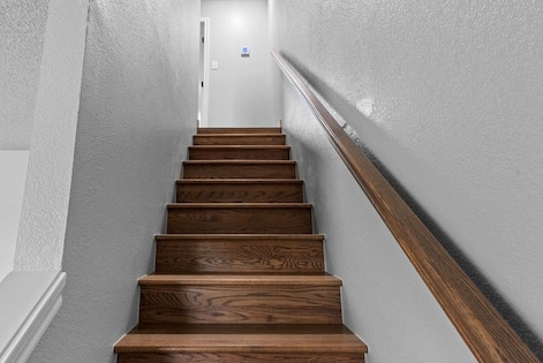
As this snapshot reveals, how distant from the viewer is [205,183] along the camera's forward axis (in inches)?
91.8

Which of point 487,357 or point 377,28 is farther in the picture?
point 377,28

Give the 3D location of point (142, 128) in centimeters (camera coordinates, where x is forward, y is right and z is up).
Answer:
(151, -56, 23)

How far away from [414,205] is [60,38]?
3.24 feet

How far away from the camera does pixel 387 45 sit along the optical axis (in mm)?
979

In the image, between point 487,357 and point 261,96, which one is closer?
point 487,357

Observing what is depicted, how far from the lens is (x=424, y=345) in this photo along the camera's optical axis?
86cm

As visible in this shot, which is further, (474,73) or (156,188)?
(156,188)

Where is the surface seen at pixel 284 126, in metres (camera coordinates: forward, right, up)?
(3.32, 0.11, 0.51)

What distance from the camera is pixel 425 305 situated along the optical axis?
0.84 metres

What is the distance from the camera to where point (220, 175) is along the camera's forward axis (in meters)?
2.60

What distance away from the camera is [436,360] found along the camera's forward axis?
2.67 ft

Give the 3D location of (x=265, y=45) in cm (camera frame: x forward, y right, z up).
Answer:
(471, -8, 179)

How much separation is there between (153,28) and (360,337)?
5.19 ft

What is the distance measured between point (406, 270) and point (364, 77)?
59 centimetres

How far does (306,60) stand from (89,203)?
5.15ft

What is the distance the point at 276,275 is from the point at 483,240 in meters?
1.10

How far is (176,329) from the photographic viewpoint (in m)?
1.37

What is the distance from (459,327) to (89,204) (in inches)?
35.1

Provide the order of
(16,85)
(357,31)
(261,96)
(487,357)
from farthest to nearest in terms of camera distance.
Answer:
1. (261,96)
2. (16,85)
3. (357,31)
4. (487,357)

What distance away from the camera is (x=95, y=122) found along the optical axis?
100cm

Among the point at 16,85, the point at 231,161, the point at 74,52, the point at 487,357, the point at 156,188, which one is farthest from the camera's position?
the point at 231,161

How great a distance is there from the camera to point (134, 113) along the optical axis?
1384 mm
